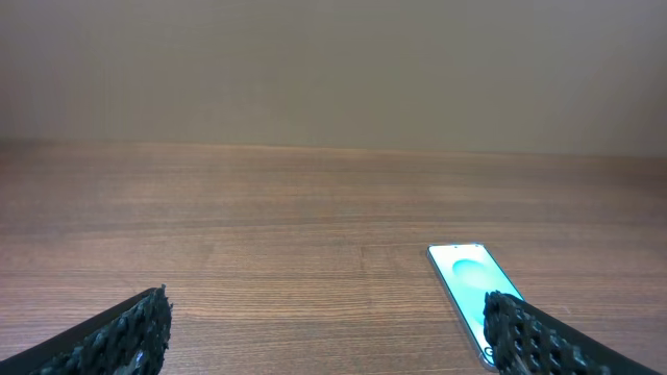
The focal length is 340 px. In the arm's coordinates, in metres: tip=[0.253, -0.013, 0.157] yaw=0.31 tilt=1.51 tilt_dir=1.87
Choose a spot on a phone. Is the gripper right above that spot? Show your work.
Phone: pixel (469, 270)
Going straight down, the gripper lands: below the image
Error right in the image: about 0.154 m
Error up in the image: about 0.199 m
Image right, in the arm's axes = (cos(yaw), sin(yaw)) = (cos(0.31), sin(0.31)) = (0.952, 0.305)
Image up, in the arm's axes = (-sin(yaw), cos(yaw)) = (-0.305, 0.952)
Move = error right * image right + error up * image up = 0.154 * (0.952, 0.305) + 0.199 * (-0.305, 0.952) = (0.086, 0.236) m
Goal = tip + move = (0.253, -0.013) + (0.086, 0.236) = (0.339, 0.223) m
Length of the move = sqrt(0.086^2 + 0.236^2) = 0.251 m
Lined up (within 0.02 m)? 0.251 >= 0.02, so no
